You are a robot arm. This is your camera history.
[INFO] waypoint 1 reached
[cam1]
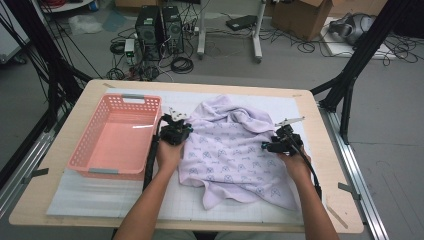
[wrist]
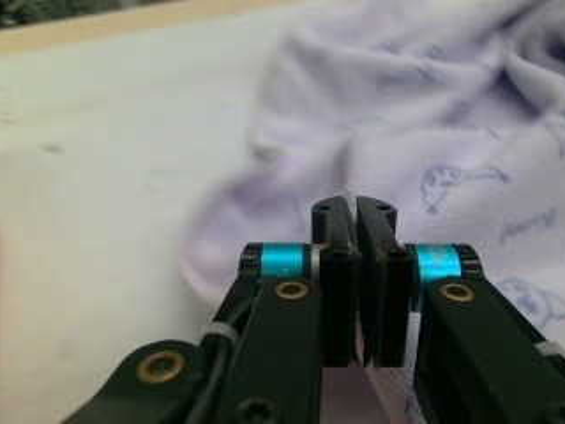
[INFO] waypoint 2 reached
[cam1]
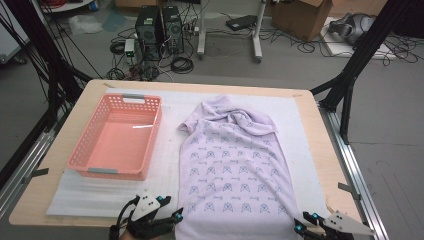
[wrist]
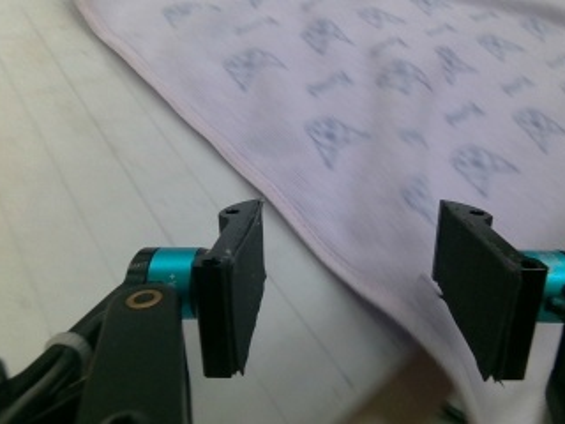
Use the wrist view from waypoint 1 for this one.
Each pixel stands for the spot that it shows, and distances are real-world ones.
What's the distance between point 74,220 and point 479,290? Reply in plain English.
It's about 156 millimeters.
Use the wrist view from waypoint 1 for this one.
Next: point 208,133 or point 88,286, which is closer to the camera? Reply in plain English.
Point 88,286, I think.
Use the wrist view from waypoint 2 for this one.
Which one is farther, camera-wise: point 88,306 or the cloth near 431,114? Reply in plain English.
The cloth near 431,114 is the more distant one.
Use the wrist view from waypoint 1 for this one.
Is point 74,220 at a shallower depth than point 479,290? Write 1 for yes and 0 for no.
0
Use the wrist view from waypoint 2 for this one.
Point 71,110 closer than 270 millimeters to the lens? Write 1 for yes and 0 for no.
1
